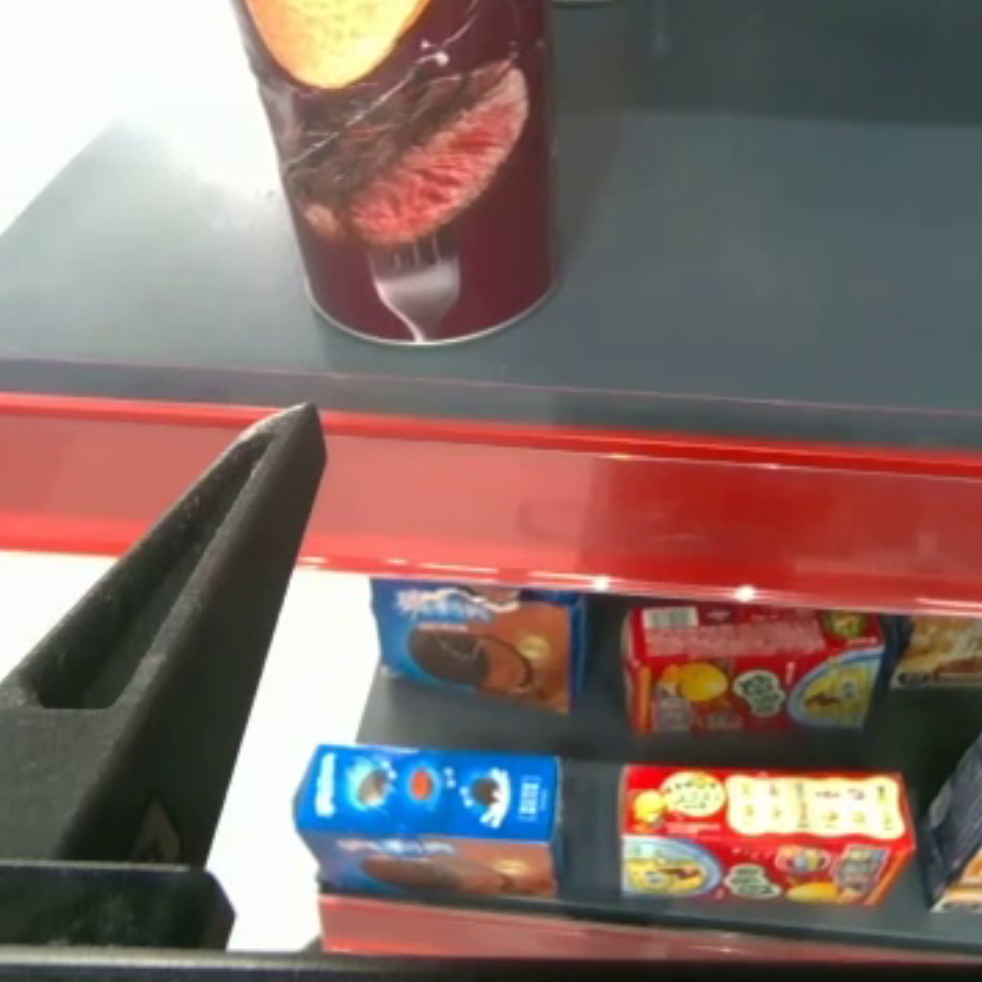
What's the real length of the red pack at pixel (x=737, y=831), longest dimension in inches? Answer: 6.2 inches
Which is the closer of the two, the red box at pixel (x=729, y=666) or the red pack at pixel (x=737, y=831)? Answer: the red pack
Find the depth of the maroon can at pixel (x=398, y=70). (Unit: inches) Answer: 7.1 inches
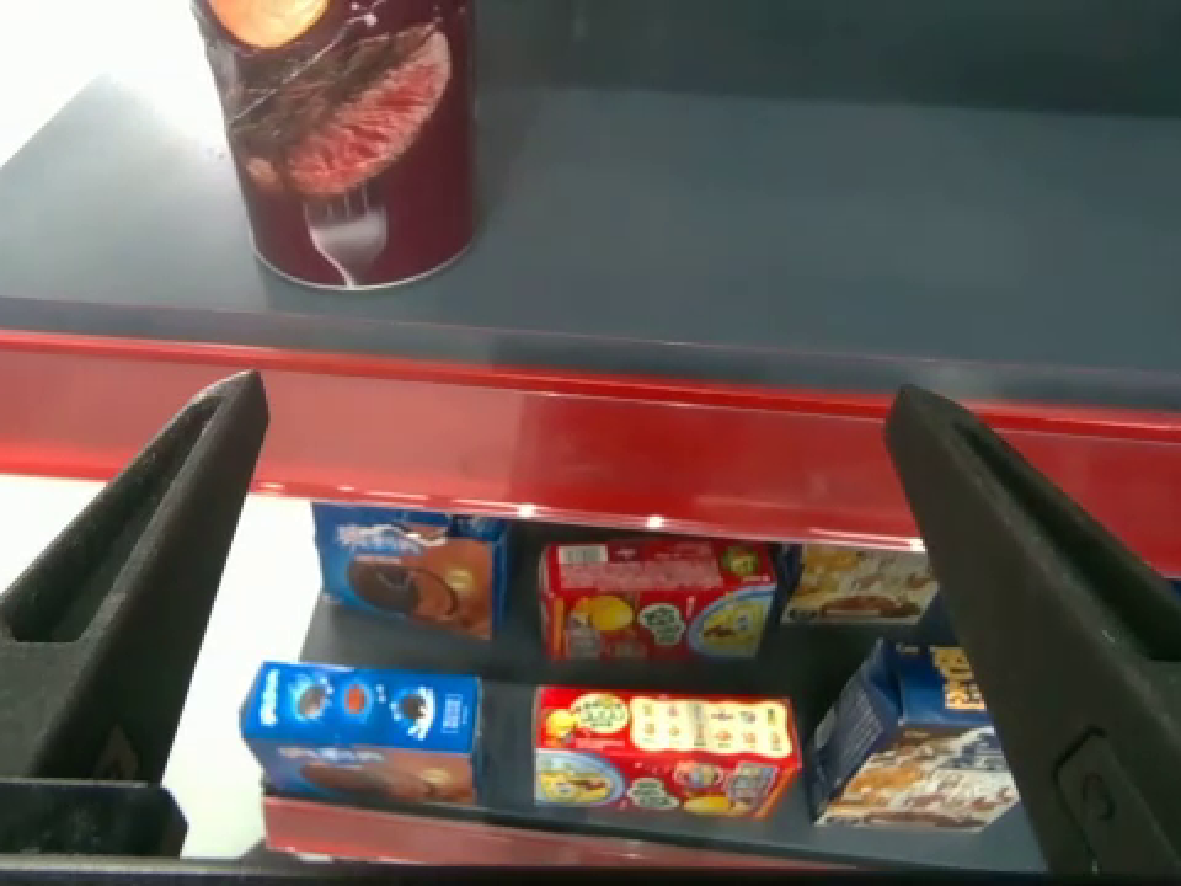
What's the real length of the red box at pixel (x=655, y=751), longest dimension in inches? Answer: 6.1 inches
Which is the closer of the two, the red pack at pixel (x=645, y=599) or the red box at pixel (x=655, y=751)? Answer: the red box
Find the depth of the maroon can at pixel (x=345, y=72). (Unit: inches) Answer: 7.1 inches
